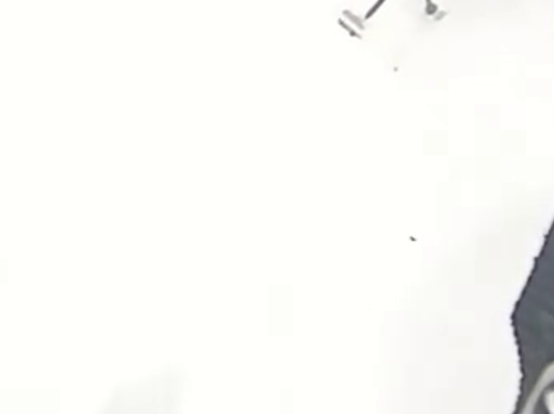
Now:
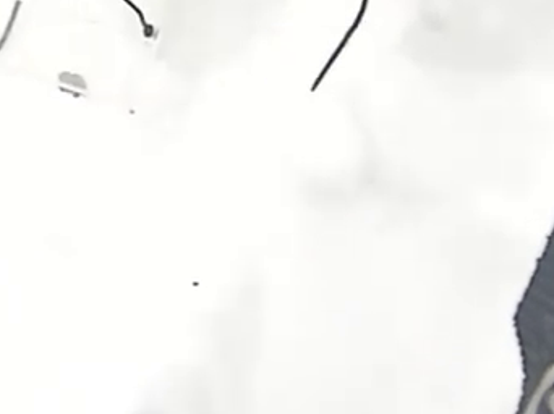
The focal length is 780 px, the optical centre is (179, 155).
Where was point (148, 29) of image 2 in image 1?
[430, 8]
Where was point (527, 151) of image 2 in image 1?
out of view
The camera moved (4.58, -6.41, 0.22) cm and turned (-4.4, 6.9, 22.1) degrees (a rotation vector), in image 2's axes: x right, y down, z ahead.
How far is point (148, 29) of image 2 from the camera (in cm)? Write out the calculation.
Match in image 1: (430, 8)
Lens distortion: small
With the camera's turn undone = (430, 8) rotated by (4.4, -6.9, -22.1) degrees = (252, -115)
Parallax in y = -115 − 29 = -144 px
Pixels from centre = -115 − 155 = -270 px
Depth = (focal length × move down − pixels from centre × move ahead) ÷ parallax = (780 × (-6.41) − (-270) × 0.22) ÷ (-144) = (-4999.8 − (-59.4)) ÷ (-144) = -4940.4 ÷ (-144) = 34.3 cm
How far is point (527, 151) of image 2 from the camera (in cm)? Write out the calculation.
Match in image 1: out of view, so can't triangulate
Depth by eye ≈ 36.3 cm
